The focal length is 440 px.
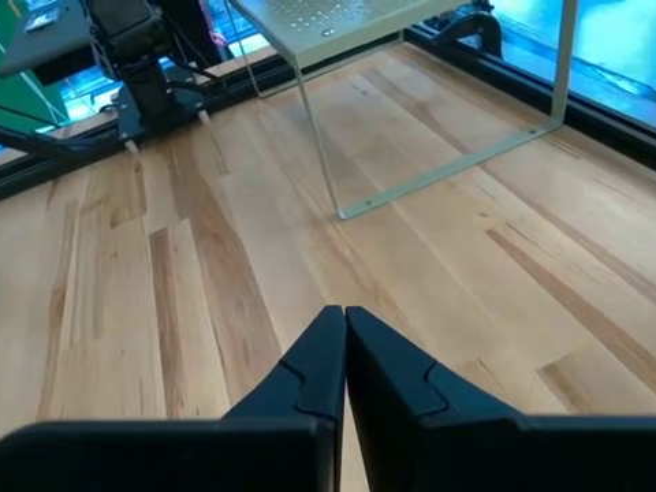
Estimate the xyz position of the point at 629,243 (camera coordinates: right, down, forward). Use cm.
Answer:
(20.6, -0.1, 31.2)

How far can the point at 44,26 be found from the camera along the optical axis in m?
1.00

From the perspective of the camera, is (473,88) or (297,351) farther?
(473,88)

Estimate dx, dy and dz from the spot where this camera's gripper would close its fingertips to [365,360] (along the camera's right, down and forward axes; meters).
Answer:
(0.002, 0.002, -0.029)

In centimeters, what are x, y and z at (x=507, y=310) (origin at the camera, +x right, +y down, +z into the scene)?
(11.7, 4.2, 29.6)

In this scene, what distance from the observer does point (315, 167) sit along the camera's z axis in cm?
46.6

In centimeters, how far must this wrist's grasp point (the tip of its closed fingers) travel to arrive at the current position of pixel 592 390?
20.7

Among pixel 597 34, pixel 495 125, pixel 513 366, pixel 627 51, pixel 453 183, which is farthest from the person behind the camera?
pixel 597 34

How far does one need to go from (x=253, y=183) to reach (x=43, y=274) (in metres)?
0.24

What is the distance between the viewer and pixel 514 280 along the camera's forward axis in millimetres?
311

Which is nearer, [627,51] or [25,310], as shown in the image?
[25,310]

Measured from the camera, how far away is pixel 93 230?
476mm

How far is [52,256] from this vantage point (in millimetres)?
459

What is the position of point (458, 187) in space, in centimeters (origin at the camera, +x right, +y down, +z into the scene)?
(11.3, -5.1, 39.3)

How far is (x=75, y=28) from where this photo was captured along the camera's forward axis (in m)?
0.92

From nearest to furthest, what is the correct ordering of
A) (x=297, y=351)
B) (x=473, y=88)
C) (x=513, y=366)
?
(x=297, y=351) < (x=513, y=366) < (x=473, y=88)

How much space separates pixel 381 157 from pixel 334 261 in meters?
0.14

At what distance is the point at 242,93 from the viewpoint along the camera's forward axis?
2.050 ft

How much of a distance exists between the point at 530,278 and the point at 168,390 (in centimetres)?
26.4

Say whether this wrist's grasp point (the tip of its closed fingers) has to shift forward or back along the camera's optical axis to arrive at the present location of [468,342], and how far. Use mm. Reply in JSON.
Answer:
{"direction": "forward", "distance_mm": 176}

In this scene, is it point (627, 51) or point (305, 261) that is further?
point (627, 51)

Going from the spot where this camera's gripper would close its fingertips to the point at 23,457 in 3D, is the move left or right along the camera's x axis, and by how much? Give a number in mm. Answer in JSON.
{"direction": "left", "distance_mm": 29}

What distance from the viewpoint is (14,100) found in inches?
100.91

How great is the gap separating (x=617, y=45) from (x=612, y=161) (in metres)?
2.31

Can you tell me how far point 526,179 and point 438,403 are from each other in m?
0.36

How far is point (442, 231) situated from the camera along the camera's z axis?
0.36 meters

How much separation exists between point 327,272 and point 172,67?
47.6 cm
